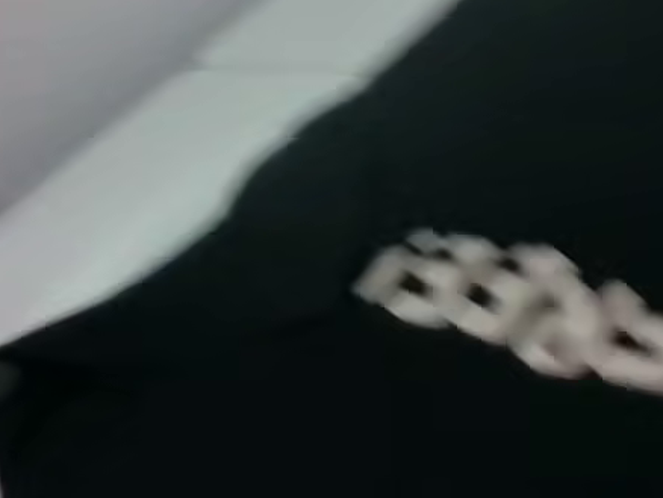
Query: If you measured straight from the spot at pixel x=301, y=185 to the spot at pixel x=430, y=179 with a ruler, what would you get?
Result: The estimated distance from the spot at pixel x=430, y=179 to the spot at pixel x=301, y=185 is 92 millimetres.
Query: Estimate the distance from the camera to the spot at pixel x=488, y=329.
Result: The scene depth at the spot at pixel x=488, y=329 is 384 millimetres.
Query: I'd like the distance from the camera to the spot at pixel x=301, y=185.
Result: The estimated depth of the spot at pixel x=301, y=185 from the camera is 557 millimetres.
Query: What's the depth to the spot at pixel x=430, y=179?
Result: The spot at pixel x=430, y=179 sits 500 millimetres from the camera.
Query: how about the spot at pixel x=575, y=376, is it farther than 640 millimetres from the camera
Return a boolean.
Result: False
